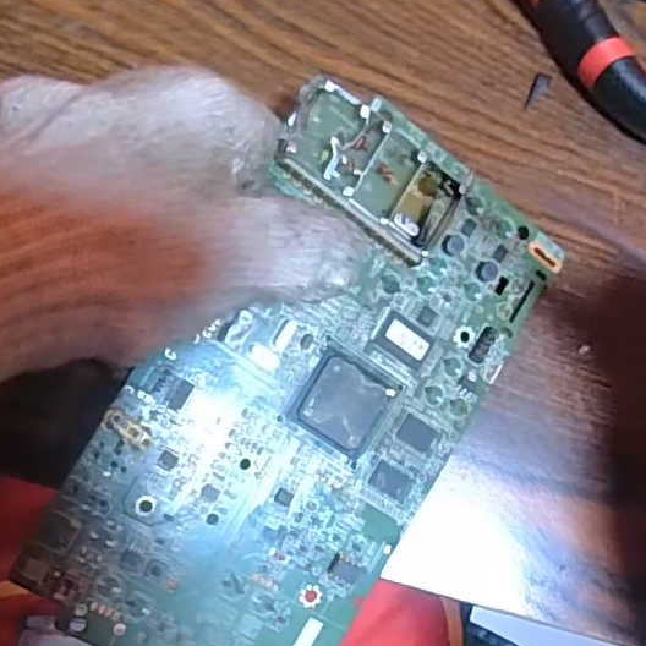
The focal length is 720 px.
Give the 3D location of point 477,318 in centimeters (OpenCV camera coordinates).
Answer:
(5.1, 0.1, 24.8)

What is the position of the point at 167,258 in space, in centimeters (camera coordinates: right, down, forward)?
(-3.7, -1.3, 17.1)

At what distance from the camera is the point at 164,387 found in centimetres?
21.1

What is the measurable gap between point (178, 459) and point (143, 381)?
2.5 cm

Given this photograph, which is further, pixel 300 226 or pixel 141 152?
pixel 300 226

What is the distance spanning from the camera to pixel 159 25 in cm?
25.3

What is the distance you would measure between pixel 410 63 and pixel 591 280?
9.6cm

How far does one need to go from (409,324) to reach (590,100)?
0.335 feet

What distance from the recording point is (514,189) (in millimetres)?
264

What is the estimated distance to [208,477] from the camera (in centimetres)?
21.5

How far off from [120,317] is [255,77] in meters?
0.119

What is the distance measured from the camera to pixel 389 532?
0.233 meters

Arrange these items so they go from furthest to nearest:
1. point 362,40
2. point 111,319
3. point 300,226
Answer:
point 362,40
point 300,226
point 111,319

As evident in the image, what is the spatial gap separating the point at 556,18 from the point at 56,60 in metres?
0.162

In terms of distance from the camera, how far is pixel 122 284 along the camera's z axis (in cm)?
16.6

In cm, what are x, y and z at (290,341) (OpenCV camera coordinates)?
(-1.1, 0.7, 22.6)

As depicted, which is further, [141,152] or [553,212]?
[553,212]

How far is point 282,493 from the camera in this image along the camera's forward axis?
22.3 centimetres

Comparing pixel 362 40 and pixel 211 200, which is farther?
pixel 362 40

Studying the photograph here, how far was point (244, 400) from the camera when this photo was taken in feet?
0.723

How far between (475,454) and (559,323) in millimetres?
54

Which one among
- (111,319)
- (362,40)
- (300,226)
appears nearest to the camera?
(111,319)

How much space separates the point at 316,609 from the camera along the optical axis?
0.225 metres
